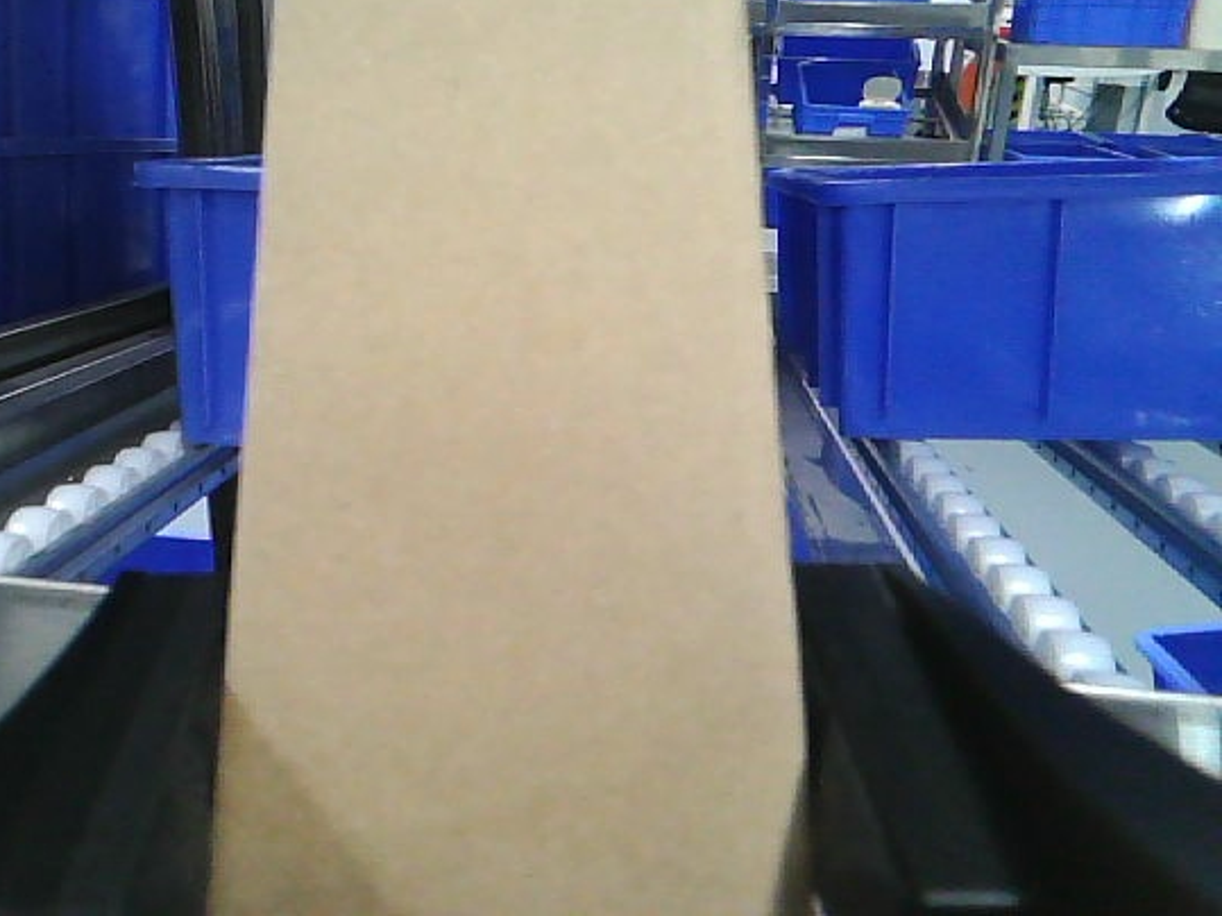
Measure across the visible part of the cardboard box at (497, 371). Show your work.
True size ≈ 4.3 cm
Edges: (250, 371), (771, 371)
Apparent size = 771 - 250 = 521 px
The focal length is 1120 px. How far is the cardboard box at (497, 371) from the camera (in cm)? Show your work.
Depth = focal length · true size / apparent size = 1120 · 4.3 / 521 = 9.2 cm
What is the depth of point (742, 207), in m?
0.095
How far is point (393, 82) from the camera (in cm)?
9.8
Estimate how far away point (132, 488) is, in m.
0.632
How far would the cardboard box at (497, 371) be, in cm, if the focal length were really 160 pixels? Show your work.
Depth = focal length · true size / apparent size = 160 · 4.3 / 521 = 1.3 cm
